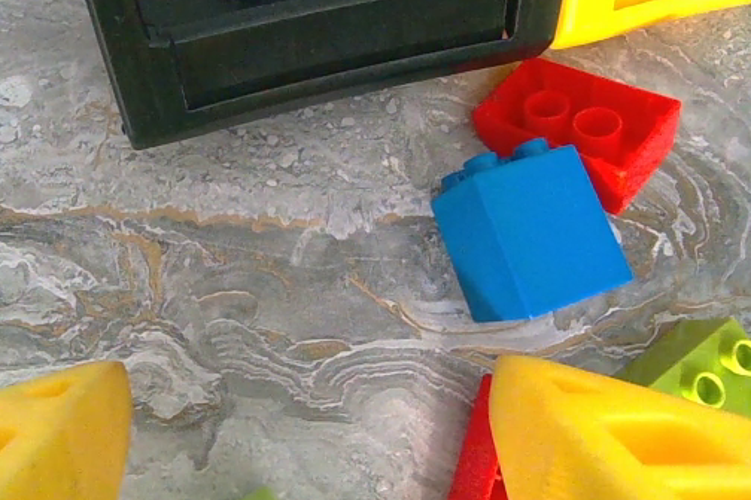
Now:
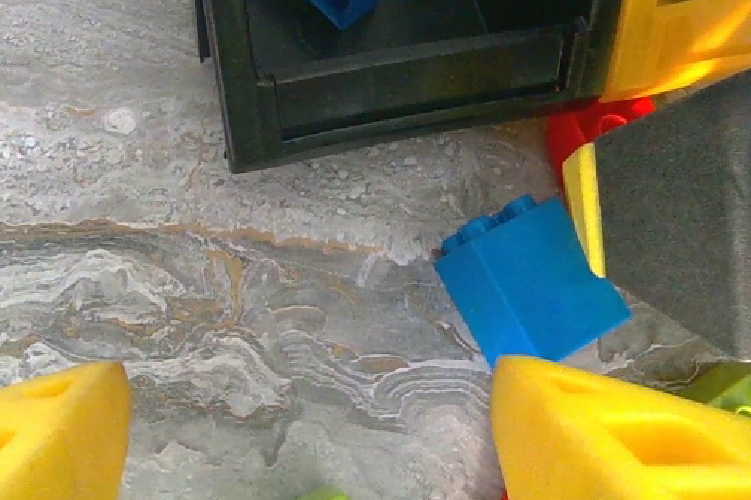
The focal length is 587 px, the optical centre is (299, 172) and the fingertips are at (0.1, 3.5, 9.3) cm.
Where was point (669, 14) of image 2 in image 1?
out of view
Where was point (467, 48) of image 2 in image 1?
out of view
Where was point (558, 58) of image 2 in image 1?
[504, 1]
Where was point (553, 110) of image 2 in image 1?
[504, 59]
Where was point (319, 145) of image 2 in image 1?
[233, 112]
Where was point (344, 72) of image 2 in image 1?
[255, 26]
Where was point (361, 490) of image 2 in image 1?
[301, 487]
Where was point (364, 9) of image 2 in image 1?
out of view
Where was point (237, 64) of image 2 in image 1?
[120, 22]
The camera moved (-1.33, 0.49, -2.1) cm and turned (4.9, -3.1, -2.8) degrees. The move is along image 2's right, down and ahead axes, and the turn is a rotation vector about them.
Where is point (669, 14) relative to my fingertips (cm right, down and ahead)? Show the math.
Same point in image 1: out of view, so can't triangulate
Depth by eye ≈ 17.7 cm
Right of the camera = (x − centre x) × depth / focal length = (669 − 299) × 17.7 / 587 = 11.2 cm
Down from the camera = (y − centre y) × depth / focal length = (14 − 172) × 17.7 / 587 = -4.8 cm
Offset = (right, down, depth) − fingertips = (11.2, -4.8, 17.7) − (0.1, 3.5, 9.3) = (11.1, -8.3, 8.4) cm
Between the fingers? no
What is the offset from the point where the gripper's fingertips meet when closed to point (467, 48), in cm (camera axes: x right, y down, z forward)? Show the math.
Same point in image 1: out of view, so can't triangulate
Depth by eye ≈ 16.9 cm
Right of the camera = (x − centre x) × depth / focal length = (467 − 299) × 16.9 / 587 = 4.8 cm
Down from the camera = (y − centre y) × depth / focal length = (48 − 172) × 16.9 / 587 = -3.6 cm
Offset = (right, down, depth) − fingertips = (4.8, -3.6, 16.9) − (0.1, 3.5, 9.3) = (4.7, -7.1, 7.6) cm
Between the fingers? no
